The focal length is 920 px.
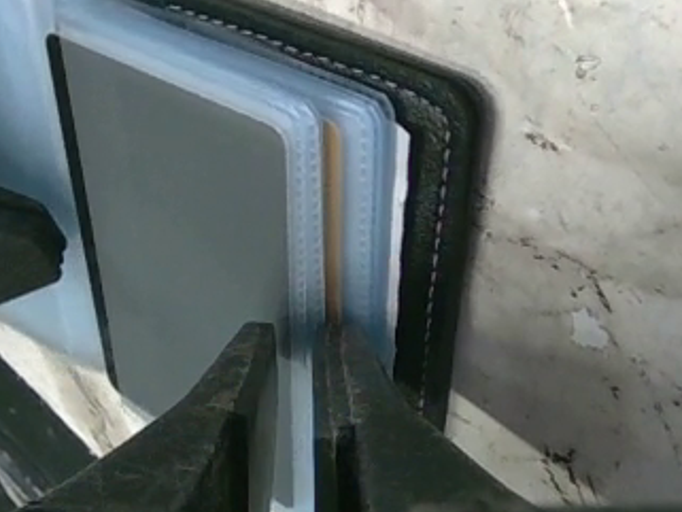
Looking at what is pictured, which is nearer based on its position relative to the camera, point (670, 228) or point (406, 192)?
point (670, 228)

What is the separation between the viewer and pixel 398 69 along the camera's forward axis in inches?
4.92

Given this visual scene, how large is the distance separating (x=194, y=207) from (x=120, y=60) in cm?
2.8

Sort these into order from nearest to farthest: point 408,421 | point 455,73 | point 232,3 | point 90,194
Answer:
1. point 408,421
2. point 455,73
3. point 232,3
4. point 90,194

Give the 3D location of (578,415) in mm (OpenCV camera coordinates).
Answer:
(34, 23, 133)

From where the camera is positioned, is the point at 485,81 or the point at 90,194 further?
the point at 90,194

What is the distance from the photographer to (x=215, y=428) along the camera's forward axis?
0.098 meters

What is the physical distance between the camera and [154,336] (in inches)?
7.36

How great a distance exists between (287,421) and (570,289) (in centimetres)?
6.3

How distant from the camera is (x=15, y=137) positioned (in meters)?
0.184

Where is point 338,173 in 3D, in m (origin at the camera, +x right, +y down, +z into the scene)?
(0.000, -0.012, 0.135)

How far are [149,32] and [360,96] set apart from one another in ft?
0.141

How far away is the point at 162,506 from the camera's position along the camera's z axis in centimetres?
7.7

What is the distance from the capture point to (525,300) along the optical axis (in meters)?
0.131

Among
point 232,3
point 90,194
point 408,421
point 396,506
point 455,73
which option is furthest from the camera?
point 90,194

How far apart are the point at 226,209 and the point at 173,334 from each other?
0.130 feet

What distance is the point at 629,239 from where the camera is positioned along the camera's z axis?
11.4 centimetres

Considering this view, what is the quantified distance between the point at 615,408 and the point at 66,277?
0.122 metres

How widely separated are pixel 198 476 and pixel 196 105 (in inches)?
2.97

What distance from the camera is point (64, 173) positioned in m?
0.179

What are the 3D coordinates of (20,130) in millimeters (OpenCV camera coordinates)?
(-64, -25, 182)

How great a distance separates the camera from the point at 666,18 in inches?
3.88

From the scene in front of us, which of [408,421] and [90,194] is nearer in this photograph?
[408,421]
